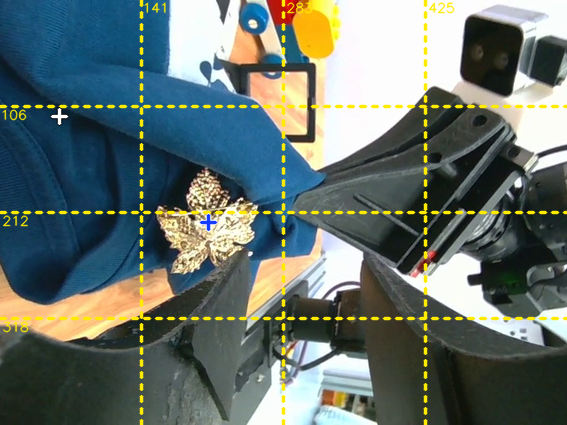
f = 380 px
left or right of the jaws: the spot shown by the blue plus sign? In the photo, the spot shown by the blue plus sign is found to the left of the gripper.
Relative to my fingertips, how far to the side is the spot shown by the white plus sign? Lining my fingers up with the spot shown by the white plus sign takes a sideways move of 0.079 m left.
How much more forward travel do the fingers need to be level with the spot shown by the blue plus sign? The forward distance from the fingertips along the gripper's axis to the spot shown by the blue plus sign is 0.016 m.
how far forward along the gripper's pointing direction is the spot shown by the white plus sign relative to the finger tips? The approach depth from the fingertips to the spot shown by the white plus sign is about 0.021 m.
